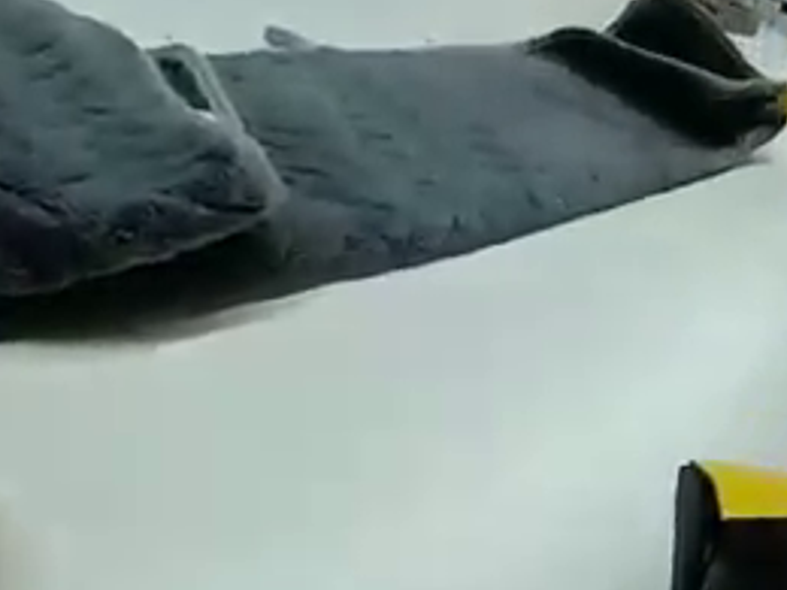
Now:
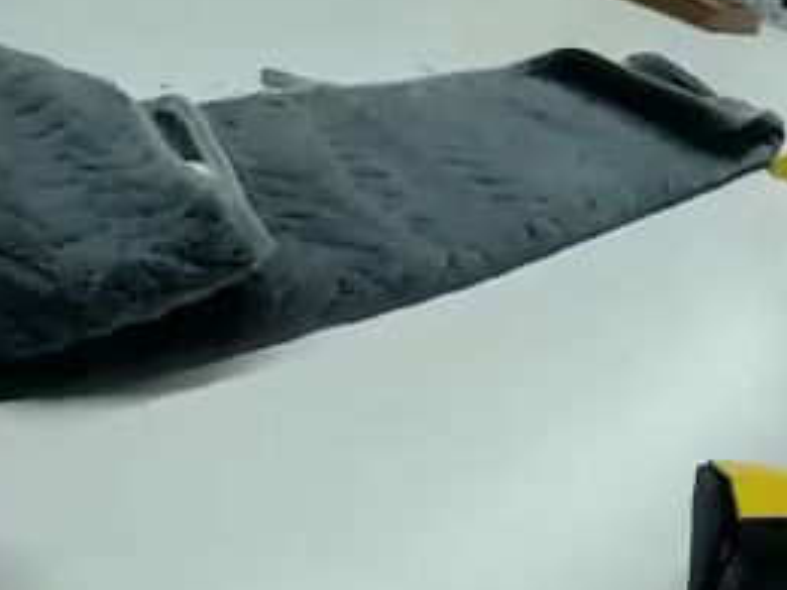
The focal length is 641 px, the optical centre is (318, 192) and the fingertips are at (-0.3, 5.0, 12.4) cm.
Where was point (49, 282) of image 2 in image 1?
[55, 219]
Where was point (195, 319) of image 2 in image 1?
[201, 265]
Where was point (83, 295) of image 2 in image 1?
[90, 233]
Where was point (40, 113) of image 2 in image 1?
[47, 54]
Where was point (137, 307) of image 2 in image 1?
[146, 248]
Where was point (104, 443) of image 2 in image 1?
[101, 390]
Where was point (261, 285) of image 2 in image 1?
[269, 235]
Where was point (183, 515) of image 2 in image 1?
[183, 468]
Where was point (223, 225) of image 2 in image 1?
[237, 169]
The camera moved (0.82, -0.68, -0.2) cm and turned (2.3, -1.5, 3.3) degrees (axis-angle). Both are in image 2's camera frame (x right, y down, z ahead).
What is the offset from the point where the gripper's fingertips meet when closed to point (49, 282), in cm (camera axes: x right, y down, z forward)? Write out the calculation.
Match in image 1: (55, 219)
Lens distortion: too large to triangulate
Estimated depth ~ 15.9 cm
Right of the camera ~ -7.1 cm
Down from the camera ~ 2.4 cm
From the fingertips = (right, down, depth) - fingertips = (-7.1, 2.4, 15.9) - (-0.3, 5.0, 12.4) = (-6.8, -2.6, 3.5) cm
Between the fingers? no
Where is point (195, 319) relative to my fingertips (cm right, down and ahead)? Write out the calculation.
Match in image 1: (201, 265)
Lens distortion: small
Without the rotation = (201, 265) rotated by (-2.3, 1.5, -3.3) degrees = (223, 297)
Disparity in x = 223 - 195 = 28 px
Pixels from centre = 223 - 318 = -95 px
Depth = (focal length * move right - pixels from centre * move ahead) / disparity = (641 * 0.82 - (-95) * (-0.2)) / 28 = (525.62 - 19) / 28 = 506.62 / 28 = 18.1 cm
Right of the camera ~ -3.6 cm
Down from the camera ~ 3.7 cm
From the fingertips = (right, down, depth) - fingertips = (-3.6, 3.7, 18.1) - (-0.3, 5.0, 12.4) = (-3.3, -1.3, 5.7) cm
Between the fingers? no
